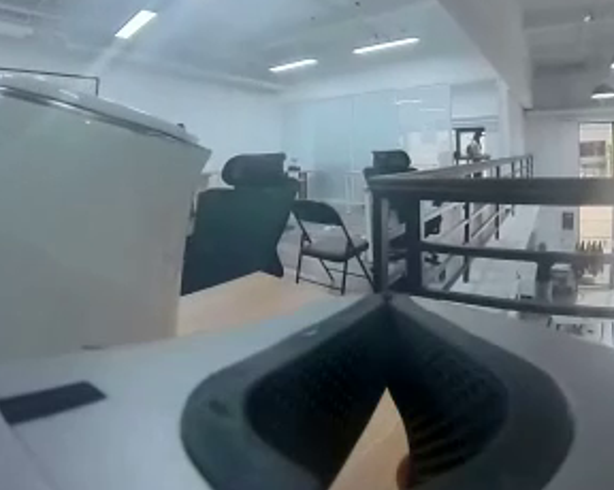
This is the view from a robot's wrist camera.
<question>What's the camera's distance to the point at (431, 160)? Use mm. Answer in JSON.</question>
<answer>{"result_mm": 5432}</answer>
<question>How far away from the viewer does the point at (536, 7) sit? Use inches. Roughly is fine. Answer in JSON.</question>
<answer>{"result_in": 126}</answer>
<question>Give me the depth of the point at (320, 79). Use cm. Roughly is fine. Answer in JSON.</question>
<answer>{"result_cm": 591}</answer>
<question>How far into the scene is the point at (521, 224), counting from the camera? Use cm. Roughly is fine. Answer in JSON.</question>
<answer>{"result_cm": 398}</answer>
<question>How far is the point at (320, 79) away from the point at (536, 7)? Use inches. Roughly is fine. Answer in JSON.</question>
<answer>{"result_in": 169}</answer>
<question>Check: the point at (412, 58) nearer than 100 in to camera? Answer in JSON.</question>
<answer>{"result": false}</answer>
